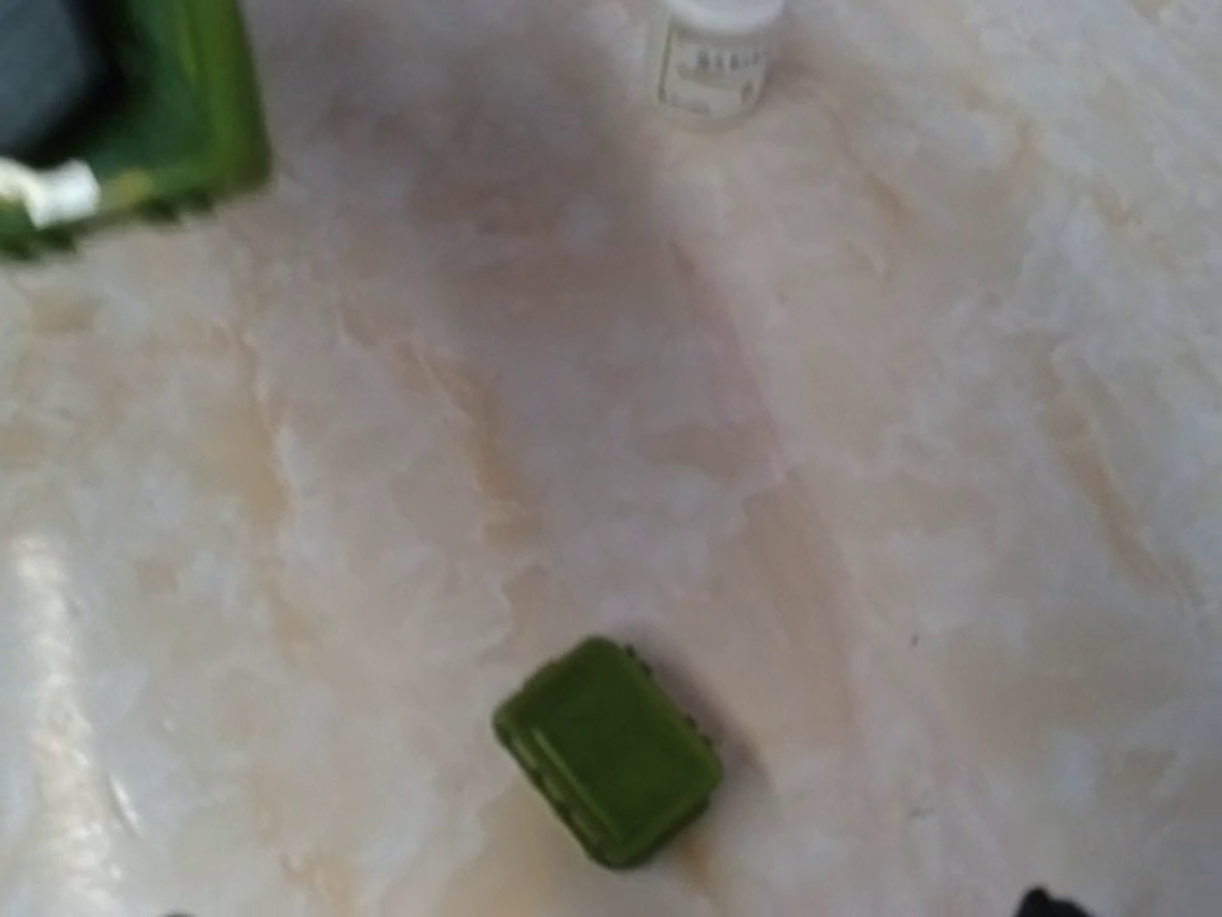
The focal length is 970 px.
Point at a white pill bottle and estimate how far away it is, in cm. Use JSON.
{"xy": [711, 46], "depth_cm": 23.6}
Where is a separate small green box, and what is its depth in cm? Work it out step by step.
Position in the image: (625, 768)
Endpoints: (540, 670), (677, 832)
Apparent size = √((677 − 540)² + (832 − 670)²) = 212 px
Real size ≈ 3.9 cm
Distance from the camera = focal length × real size / apparent size = 970 × 3.9 / 212 = 17.8 cm
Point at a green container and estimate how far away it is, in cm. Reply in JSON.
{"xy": [176, 142], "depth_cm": 9.3}
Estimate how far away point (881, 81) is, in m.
0.277
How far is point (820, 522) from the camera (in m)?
0.215
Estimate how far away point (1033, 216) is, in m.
0.260
